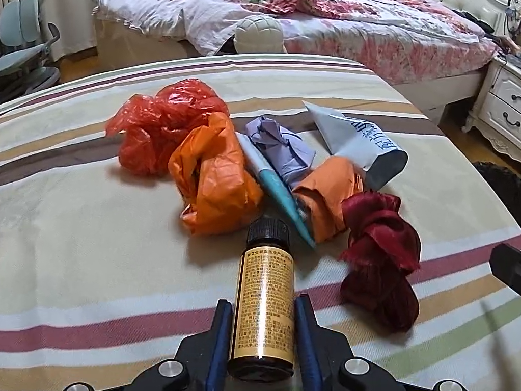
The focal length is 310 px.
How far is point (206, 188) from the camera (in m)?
0.138
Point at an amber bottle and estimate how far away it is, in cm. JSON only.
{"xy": [265, 297], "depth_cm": 10.9}
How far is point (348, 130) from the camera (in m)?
0.197
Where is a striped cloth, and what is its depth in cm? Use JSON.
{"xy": [4, 246], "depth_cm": 14.0}
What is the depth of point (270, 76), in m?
0.291
